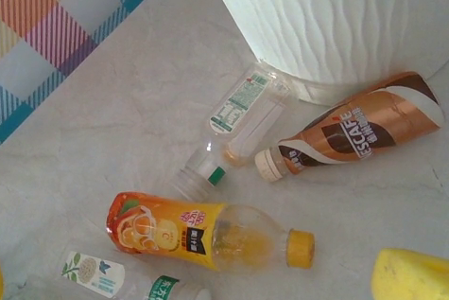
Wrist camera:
From the camera's view, does the brown coffee bottle near <354, 133> sit left or right of the gripper?
1: left 2: right
Answer: 2
To place the small green-labelled bottle near <132, 285> at the brown coffee bottle near <354, 133>, which direction across the image would it travel, left or right?
1: left 2: right
Answer: 2
Comparing the gripper with the orange juice bottle near <203, 238>, is the gripper the one farther to the right?
1: Yes 2: No
Answer: 2
Say the robot moves its gripper 10cm forward in the direction it's pointing. Would the fingertips end up short of where they'd be level with the brown coffee bottle near <354, 133>?
1: No 2: Yes
Answer: 2
The orange juice bottle near <203, 238> doesn't move. Which direction in the frame, up or down, does the brown coffee bottle near <354, 133> have to travel to reach it?
1: down 2: up
Answer: 1
If you start at the small green-labelled bottle near <132, 285> and move toward the brown coffee bottle near <354, 133> in the picture, do you go down or up?
1: down 2: up
Answer: 2
